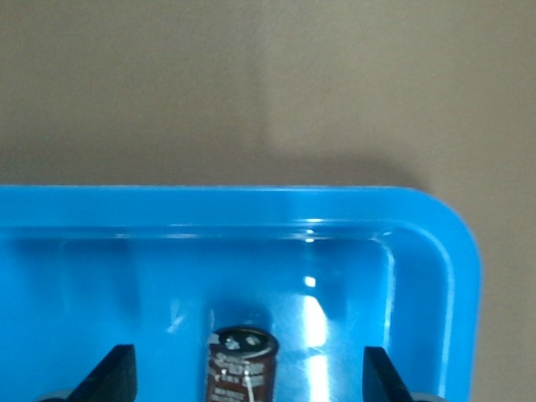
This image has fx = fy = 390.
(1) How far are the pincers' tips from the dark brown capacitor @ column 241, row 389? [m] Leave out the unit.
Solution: 0.015
